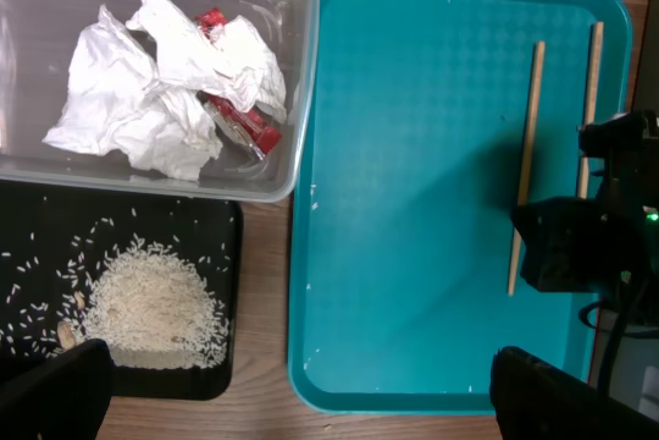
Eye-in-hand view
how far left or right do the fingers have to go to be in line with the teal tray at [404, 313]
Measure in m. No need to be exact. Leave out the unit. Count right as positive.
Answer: 0.10
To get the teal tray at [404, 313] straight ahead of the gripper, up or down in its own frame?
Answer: down
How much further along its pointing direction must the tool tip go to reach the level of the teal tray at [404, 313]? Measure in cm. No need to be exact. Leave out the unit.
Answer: 24
